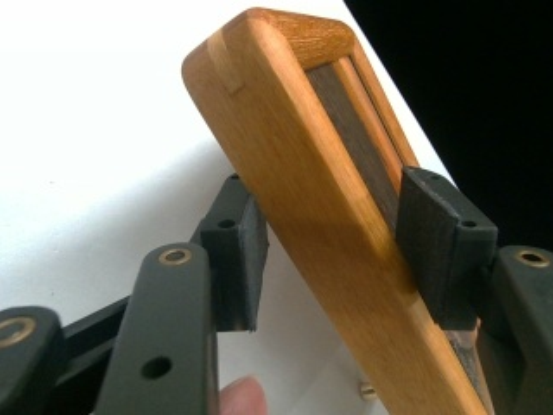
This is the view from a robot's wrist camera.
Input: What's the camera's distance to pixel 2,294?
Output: The depth is 10.5 centimetres.
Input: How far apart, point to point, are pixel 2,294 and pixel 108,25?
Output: Approximately 12.6 centimetres.
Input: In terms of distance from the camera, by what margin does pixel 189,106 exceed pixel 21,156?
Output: Something like 6.0 centimetres.
